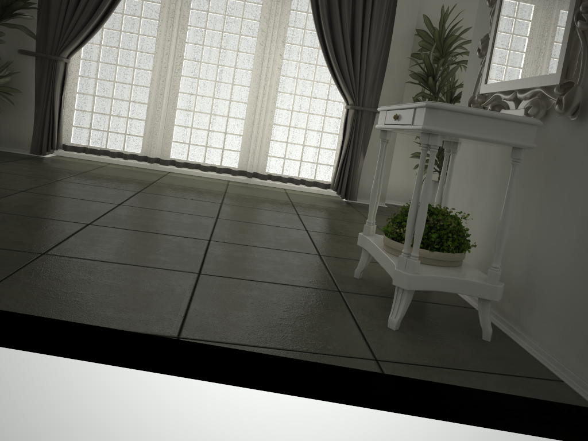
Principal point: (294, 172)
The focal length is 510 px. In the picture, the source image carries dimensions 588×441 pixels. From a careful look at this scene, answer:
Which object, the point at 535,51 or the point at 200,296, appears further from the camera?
the point at 535,51

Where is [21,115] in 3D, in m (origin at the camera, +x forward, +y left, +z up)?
(4.83, 2.59, 0.54)

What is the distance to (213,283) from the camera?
1966 millimetres

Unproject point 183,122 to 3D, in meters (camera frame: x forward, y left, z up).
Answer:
(4.87, 1.06, 0.48)

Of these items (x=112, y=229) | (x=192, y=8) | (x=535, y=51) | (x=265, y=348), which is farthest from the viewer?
(x=192, y=8)

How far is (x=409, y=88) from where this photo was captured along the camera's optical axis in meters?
5.44

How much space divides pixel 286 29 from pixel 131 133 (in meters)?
1.79

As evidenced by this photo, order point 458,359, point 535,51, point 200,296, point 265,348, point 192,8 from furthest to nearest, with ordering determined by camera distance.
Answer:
point 192,8 > point 535,51 > point 200,296 > point 458,359 > point 265,348

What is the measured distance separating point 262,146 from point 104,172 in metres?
1.50

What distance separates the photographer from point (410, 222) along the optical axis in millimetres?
1772

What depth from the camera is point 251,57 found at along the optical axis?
487 centimetres

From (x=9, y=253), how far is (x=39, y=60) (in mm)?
3255

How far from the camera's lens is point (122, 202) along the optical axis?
10.7 feet

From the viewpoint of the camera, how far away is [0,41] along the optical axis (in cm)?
424

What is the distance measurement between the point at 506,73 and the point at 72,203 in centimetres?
245

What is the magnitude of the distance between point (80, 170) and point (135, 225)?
1.98m

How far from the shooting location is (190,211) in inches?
132

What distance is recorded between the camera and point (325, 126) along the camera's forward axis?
199 inches

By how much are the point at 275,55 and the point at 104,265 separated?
11.2ft

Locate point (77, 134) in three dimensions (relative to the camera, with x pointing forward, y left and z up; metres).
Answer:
(4.83, 2.07, 0.37)

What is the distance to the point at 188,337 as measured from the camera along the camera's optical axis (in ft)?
4.79

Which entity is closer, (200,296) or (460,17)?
(200,296)
